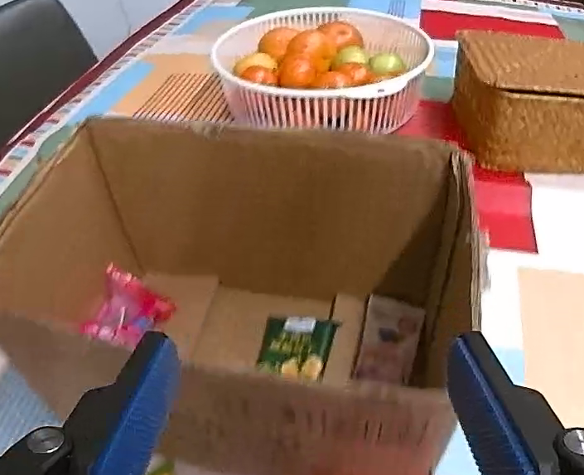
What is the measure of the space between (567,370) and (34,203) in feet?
1.179

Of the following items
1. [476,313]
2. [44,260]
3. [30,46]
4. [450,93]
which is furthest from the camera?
[30,46]

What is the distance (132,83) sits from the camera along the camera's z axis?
2.220 ft

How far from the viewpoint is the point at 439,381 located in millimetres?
245

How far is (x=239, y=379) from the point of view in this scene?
0.565 ft

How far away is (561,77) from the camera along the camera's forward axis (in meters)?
0.440

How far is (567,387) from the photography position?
1.001ft

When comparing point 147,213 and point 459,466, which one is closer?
point 459,466

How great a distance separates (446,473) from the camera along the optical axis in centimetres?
27.4

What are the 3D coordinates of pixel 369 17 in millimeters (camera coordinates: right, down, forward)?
(102, -294, 636)

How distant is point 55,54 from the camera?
86.8cm

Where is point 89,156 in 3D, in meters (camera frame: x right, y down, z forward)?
(-0.130, -0.050, 0.307)

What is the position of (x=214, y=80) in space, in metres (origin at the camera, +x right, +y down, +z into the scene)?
(-0.107, -0.211, 0.666)

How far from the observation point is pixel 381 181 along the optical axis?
27.9 cm

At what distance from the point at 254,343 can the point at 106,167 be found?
0.155 m

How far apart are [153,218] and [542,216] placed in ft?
1.102

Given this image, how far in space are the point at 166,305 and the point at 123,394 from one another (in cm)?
26.4

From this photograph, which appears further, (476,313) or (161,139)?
(161,139)

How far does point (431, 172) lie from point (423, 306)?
0.369ft

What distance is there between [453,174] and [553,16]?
823 mm

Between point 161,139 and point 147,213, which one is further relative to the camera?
point 147,213

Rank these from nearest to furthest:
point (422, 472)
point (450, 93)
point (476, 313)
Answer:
1. point (476, 313)
2. point (422, 472)
3. point (450, 93)

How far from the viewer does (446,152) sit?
0.255 meters
